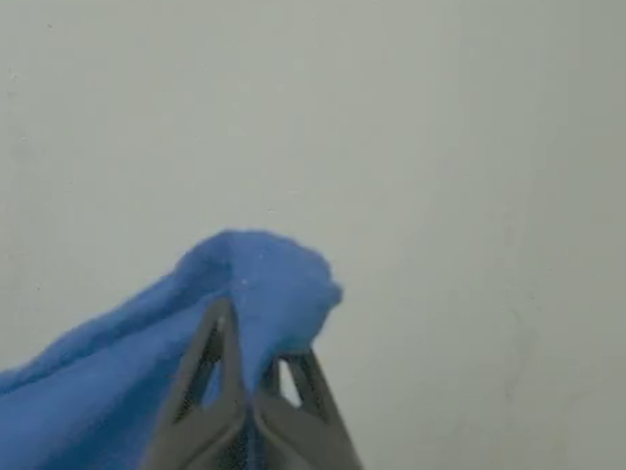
How long would a straight line from point column 439, row 187 to point column 15, row 166 be in inches?
Answer: 7.2 in
How far into the scene is point column 499, row 202, counting from the camera in inches?
Answer: 11.4 in
how far away is point column 161, row 224 from the camera in this shot
(in inches)
Answer: 11.7 in
I want to know how far point column 499, row 202 is from point column 460, row 52. (in inches)
Answer: 2.5 in
From the camera's point of view, is point column 427, row 278 more than 20 in away? (yes/no)
Answer: No
Work out how far point column 439, row 187 is from the camera's viewpoint. (in inches)
Answer: 11.4 in
